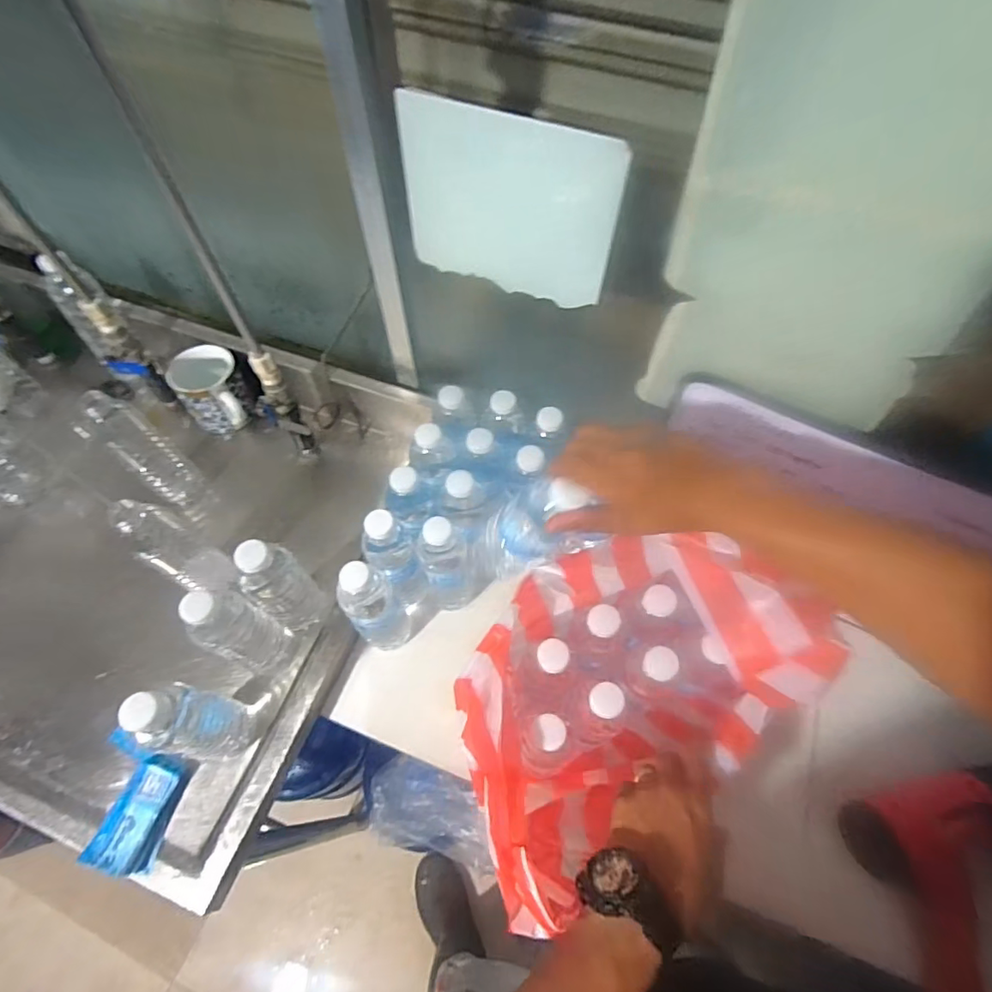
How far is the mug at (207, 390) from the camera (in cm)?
80.1
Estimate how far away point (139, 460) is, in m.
0.694
